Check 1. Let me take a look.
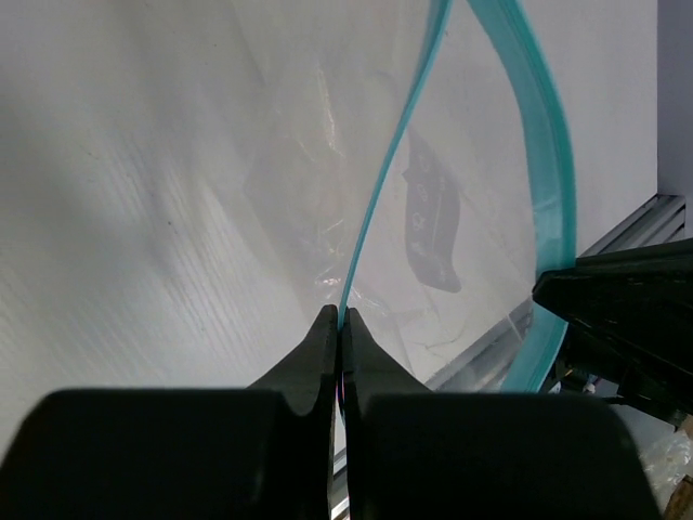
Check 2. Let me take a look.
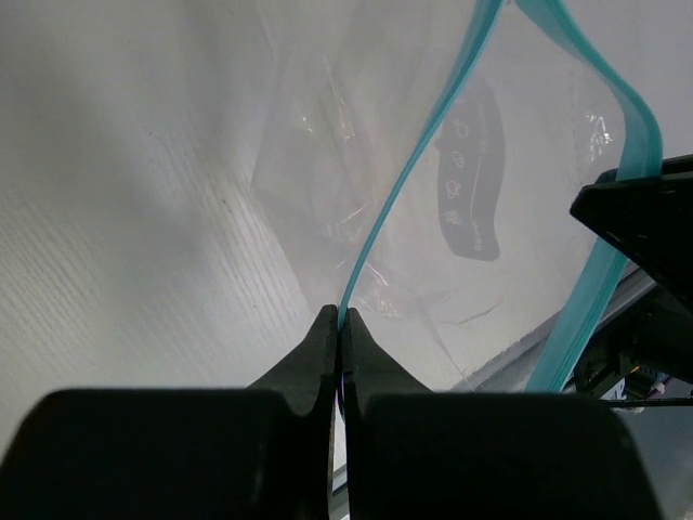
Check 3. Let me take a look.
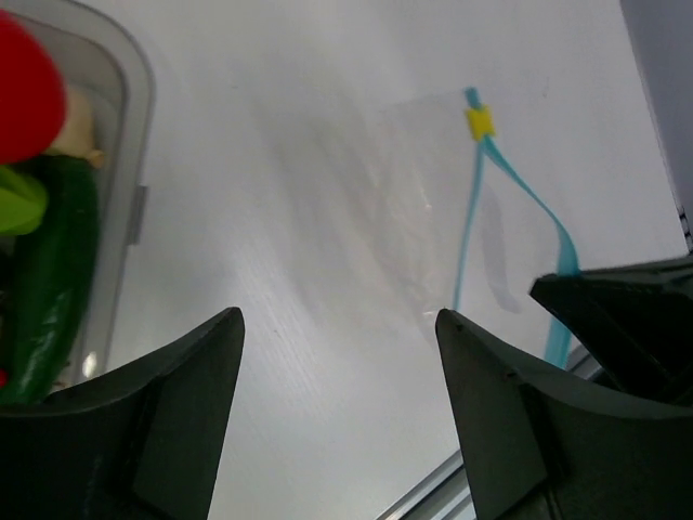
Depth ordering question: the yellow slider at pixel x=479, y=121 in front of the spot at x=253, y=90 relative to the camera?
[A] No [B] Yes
A
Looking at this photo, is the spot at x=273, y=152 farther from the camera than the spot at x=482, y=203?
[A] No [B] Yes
A
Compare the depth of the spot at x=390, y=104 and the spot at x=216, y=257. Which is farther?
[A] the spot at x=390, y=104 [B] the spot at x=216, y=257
A
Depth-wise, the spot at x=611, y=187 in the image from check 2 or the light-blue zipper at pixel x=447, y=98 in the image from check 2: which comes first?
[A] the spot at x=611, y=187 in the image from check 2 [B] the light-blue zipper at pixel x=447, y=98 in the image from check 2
A
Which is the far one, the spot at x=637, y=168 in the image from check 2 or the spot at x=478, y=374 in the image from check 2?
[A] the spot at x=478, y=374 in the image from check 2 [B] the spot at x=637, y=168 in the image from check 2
A
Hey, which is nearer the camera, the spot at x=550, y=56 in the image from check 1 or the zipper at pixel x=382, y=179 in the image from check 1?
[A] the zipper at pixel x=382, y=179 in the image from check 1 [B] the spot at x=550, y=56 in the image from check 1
A
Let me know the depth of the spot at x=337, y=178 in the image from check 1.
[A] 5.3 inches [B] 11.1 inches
B
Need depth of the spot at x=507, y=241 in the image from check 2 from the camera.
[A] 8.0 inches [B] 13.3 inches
B
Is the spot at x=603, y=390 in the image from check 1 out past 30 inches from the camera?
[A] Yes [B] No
B
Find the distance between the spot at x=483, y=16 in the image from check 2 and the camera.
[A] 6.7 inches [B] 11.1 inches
B
